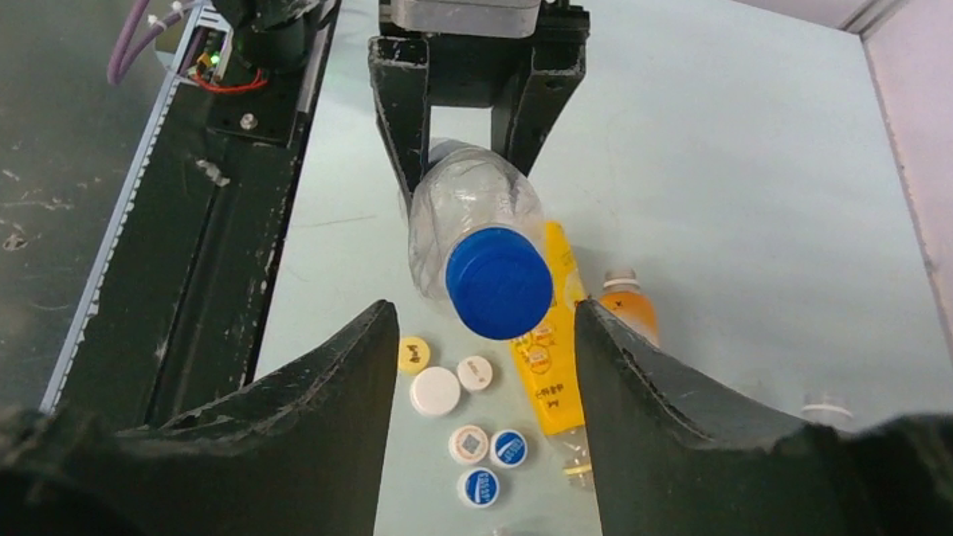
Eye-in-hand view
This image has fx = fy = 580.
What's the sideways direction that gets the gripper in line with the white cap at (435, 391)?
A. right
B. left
B.
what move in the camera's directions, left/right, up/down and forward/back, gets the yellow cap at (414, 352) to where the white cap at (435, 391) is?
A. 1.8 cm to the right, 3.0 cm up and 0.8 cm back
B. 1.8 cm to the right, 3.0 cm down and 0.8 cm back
B.
